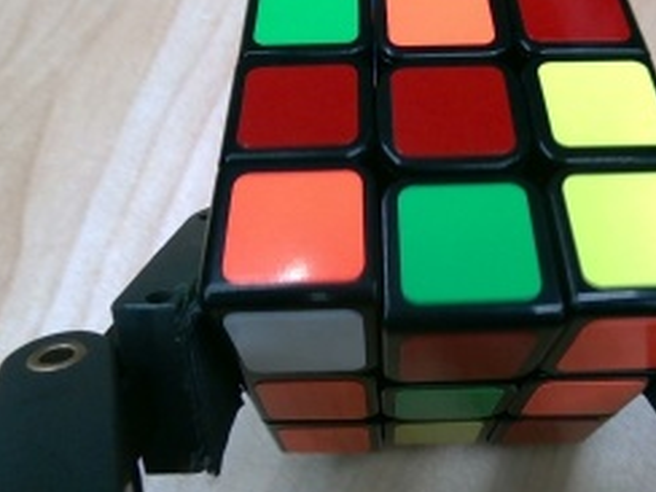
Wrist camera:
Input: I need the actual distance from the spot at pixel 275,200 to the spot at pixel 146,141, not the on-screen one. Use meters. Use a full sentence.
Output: The spot at pixel 275,200 and the spot at pixel 146,141 sit about 0.095 m from each other.
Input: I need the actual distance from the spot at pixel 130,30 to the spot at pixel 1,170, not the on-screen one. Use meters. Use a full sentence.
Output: The spot at pixel 130,30 and the spot at pixel 1,170 sit about 0.051 m from each other.
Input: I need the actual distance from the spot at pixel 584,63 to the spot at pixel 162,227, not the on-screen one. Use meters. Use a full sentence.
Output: The spot at pixel 584,63 and the spot at pixel 162,227 sit about 0.102 m from each other.
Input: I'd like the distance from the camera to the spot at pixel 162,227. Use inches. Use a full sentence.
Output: Measured from the camera, the spot at pixel 162,227 is 5.7 in away.
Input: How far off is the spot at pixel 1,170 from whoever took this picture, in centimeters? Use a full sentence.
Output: The spot at pixel 1,170 is at a depth of 15.8 cm.
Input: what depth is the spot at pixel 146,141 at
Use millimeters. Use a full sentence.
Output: In this image, the depth of the spot at pixel 146,141 is roughly 155 mm.
